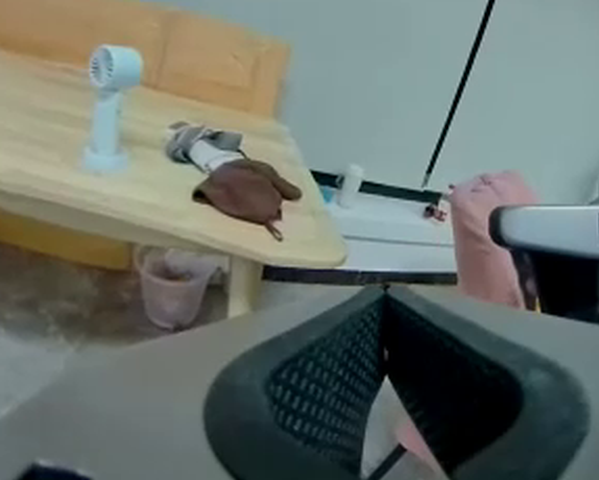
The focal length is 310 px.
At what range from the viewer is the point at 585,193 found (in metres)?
1.782

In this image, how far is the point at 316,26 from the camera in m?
1.045

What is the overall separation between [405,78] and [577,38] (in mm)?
1252

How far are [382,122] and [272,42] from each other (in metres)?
0.619

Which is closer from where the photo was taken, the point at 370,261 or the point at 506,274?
the point at 506,274

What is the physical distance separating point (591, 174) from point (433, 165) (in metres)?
1.500

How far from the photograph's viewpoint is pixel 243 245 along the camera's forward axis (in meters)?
0.418

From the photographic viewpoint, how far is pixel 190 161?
0.560 metres

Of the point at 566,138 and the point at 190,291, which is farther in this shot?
the point at 566,138

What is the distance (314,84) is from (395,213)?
2.362 ft

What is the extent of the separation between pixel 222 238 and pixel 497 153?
5.372 feet

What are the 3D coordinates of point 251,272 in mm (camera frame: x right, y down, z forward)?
(-77, 53, 538)

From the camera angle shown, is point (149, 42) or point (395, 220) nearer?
point (149, 42)

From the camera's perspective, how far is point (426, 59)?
45.51 inches

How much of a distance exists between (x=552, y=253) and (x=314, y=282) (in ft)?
4.562

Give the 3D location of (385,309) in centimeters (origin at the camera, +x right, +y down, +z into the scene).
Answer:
(2.9, 2.5, 11.1)

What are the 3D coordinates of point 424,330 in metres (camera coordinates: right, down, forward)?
(0.036, 0.029, 0.094)

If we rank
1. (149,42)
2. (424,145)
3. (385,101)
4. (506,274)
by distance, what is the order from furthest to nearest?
(424,145) → (385,101) → (149,42) → (506,274)

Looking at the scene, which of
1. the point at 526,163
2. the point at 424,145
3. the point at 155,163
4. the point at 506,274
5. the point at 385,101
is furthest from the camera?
the point at 526,163

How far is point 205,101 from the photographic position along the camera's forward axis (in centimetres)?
99.6

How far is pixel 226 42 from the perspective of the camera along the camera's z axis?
2.988ft

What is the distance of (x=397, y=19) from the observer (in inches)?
41.36

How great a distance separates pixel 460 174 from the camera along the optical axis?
150.6 cm
